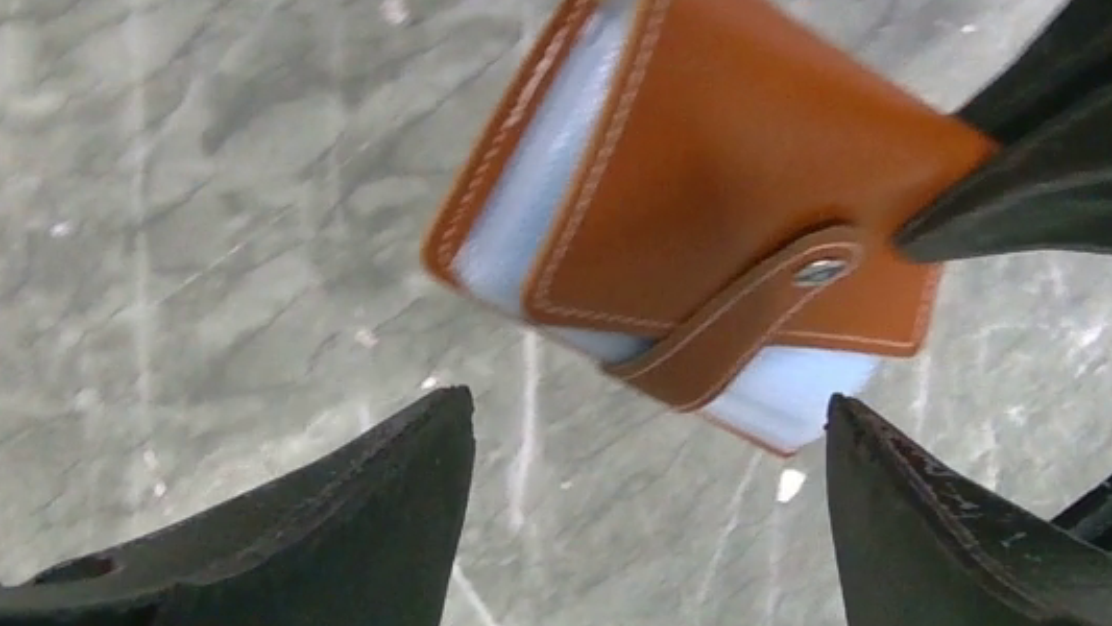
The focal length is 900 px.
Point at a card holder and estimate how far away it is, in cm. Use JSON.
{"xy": [702, 172], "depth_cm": 14.5}
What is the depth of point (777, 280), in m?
0.162
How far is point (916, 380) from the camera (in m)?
0.275
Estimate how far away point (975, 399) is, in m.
0.289
